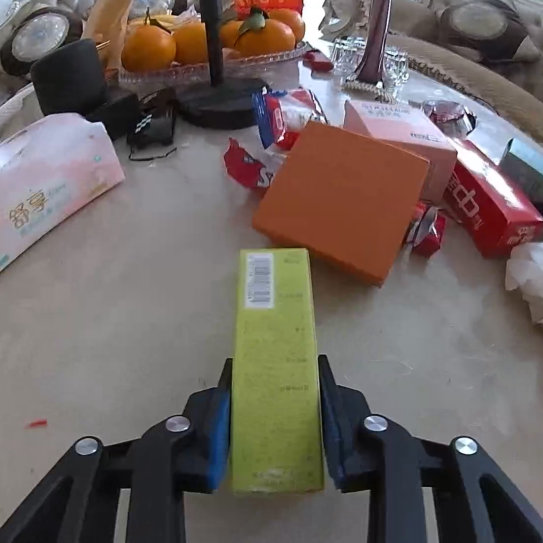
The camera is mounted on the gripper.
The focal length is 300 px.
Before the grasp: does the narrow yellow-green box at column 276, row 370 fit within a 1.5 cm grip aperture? Nope.
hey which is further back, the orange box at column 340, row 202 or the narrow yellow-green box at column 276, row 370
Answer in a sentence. It's the orange box.
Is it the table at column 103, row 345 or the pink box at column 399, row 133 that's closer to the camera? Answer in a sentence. The table is in front.
